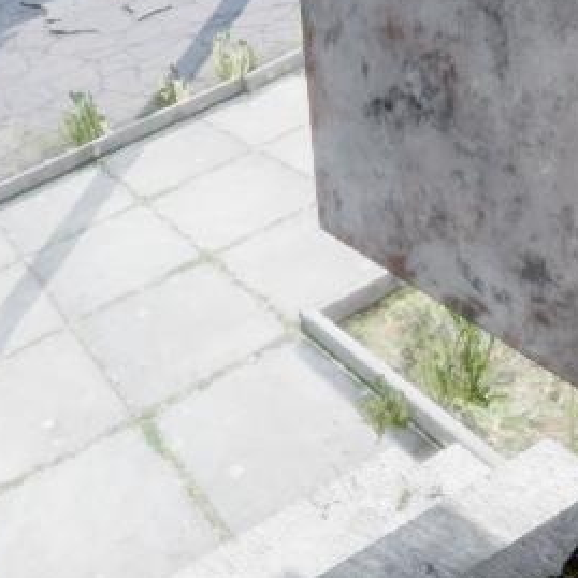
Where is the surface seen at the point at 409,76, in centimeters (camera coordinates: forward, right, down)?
(175, 25, -48)

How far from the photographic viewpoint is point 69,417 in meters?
3.46

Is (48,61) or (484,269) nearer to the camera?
(484,269)

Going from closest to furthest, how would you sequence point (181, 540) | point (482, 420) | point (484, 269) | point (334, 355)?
point (484, 269) < point (181, 540) < point (482, 420) < point (334, 355)

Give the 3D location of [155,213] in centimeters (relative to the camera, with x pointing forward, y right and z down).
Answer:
(504, -99, -54)

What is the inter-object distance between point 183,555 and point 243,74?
4.93m

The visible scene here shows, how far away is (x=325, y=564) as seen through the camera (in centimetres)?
204

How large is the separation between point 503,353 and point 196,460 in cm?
155

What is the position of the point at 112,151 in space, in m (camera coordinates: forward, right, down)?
(5.96, -1.54, -1.18)

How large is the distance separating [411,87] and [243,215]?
3.14 m

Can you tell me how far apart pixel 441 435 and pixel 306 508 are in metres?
0.78

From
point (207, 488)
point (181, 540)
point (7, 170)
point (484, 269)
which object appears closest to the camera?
point (484, 269)

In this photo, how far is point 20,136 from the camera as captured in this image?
659 cm

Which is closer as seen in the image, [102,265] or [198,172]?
[102,265]

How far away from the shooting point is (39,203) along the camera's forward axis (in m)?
5.44

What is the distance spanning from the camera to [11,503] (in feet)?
9.95

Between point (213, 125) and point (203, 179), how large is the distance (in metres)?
0.91

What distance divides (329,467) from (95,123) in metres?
4.20

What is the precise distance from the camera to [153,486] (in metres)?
3.06

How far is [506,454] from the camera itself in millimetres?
3062

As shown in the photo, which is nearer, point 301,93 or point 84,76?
point 301,93

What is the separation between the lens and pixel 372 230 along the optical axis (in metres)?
2.14

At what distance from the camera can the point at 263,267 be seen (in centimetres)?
434
